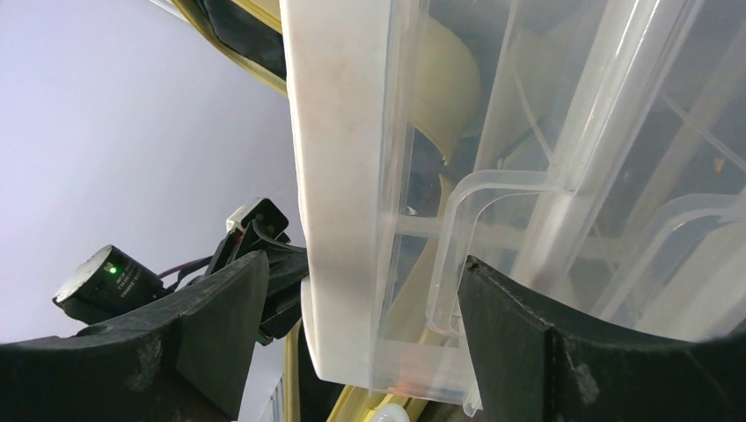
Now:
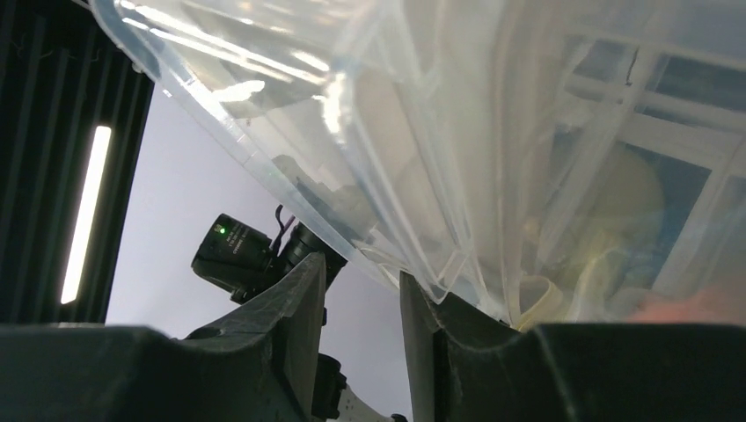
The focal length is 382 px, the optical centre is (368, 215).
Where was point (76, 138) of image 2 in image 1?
out of view
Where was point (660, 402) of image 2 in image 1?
on the gripper
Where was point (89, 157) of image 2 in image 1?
out of view
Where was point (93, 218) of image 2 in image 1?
out of view
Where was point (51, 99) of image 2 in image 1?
out of view
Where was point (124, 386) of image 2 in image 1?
on the gripper
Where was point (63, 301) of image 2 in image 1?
out of view
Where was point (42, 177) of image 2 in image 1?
out of view
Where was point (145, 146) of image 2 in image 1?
out of view
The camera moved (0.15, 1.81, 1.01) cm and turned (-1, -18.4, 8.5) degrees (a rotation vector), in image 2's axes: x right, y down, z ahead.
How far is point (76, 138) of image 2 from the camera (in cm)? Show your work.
Same point in image 1: out of view, so can't triangulate
Estimated depth ~ 191.9 cm
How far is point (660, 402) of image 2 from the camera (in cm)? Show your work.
Same point in image 1: it moves with the camera, so can't triangulate
Estimated depth ~ 3.0 cm
